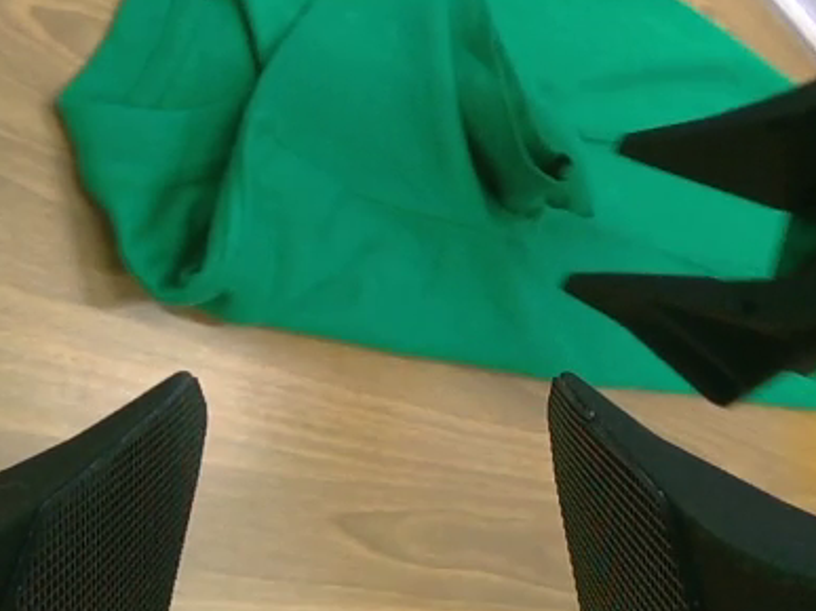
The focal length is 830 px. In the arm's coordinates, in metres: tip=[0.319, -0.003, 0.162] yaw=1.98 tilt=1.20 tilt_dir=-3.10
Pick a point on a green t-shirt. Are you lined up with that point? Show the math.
Green t-shirt: at (351, 144)
Where the gripper would land if it went straight down: (61, 398)
Error right in the image ~ 0.106 m
Error up in the image ~ 0.106 m
Image right, in the arm's axes = (cos(yaw), sin(yaw)) = (cos(1.98), sin(1.98)) = (-0.398, 0.917)
Image up, in the arm's axes = (-sin(yaw), cos(yaw)) = (-0.917, -0.398)
Move = error right * image right + error up * image up = 0.106 * (-0.398, 0.917) + 0.106 * (-0.917, -0.398) = (-0.139, 0.055) m
Goal = tip + move = (0.319, -0.003) + (-0.139, 0.055) = (0.180, 0.052) m
Distance to move = sqrt((-0.139)**2 + 0.055**2) = 0.149 m
Lined up (within 0.02 m)? 0.149 >= 0.02, so no
